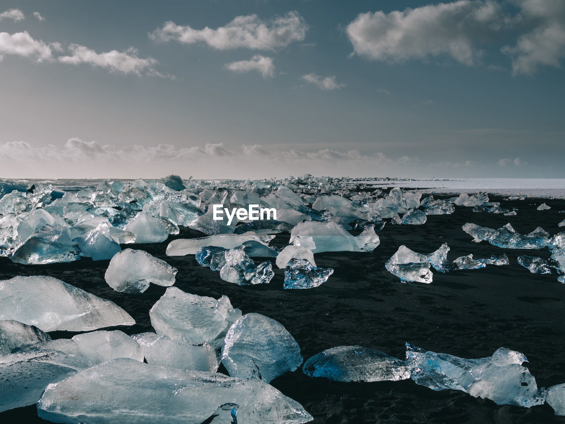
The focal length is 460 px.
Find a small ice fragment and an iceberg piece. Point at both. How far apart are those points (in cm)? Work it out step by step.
Small ice fragment: pixel (355, 365), depth: about 216.6 cm
Iceberg piece: pixel (477, 376), depth: about 215.1 cm
Difference in the image plane: about 56.5 cm
Depth difference = 216.6 - 215.1 = 1.5 cm
Total distance = sqrt(difference in the image plane^2 + depth difference^2) = sqrt(56.5^2 + 1.5^2) = 56.5 cm
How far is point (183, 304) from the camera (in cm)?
269.5
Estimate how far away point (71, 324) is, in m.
2.724
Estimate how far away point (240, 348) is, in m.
2.318
